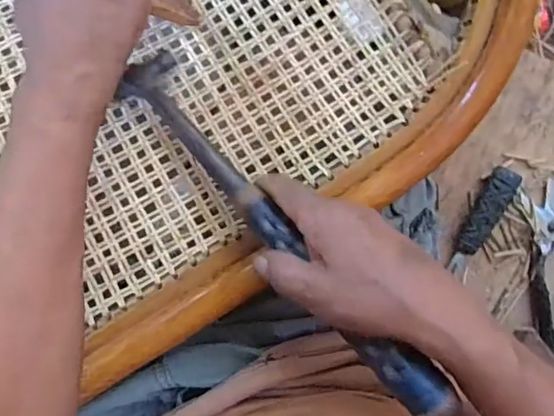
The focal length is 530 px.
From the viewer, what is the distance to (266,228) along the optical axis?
1.094 feet

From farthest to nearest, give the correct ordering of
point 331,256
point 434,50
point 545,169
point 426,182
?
point 545,169
point 426,182
point 434,50
point 331,256

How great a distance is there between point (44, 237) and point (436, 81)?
0.867ft

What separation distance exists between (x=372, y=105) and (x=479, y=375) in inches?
7.68

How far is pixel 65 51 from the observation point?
0.30 m

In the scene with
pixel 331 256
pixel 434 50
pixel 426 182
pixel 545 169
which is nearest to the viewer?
pixel 331 256

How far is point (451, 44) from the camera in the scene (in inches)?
14.17

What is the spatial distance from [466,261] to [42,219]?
0.39 metres

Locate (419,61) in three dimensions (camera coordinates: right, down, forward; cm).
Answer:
(10.4, -10.5, 36.6)

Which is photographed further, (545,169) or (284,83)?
(545,169)

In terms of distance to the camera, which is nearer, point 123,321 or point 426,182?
point 123,321

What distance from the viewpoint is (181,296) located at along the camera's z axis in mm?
385

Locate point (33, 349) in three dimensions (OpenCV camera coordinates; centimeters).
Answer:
(-11.4, 6.7, 27.1)

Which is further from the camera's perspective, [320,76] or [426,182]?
[426,182]

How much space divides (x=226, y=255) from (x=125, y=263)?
0.07 metres

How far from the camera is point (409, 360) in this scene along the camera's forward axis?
29.7 centimetres

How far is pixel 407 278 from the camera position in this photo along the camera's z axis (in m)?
0.28

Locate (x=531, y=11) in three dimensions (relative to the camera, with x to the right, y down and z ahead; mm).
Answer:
(170, -131, 330)

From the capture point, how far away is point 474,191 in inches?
19.40

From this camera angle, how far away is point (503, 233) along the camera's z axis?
50.5 centimetres

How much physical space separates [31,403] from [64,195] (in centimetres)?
10.2

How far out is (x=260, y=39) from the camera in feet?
1.31

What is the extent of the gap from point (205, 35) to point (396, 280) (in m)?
0.25
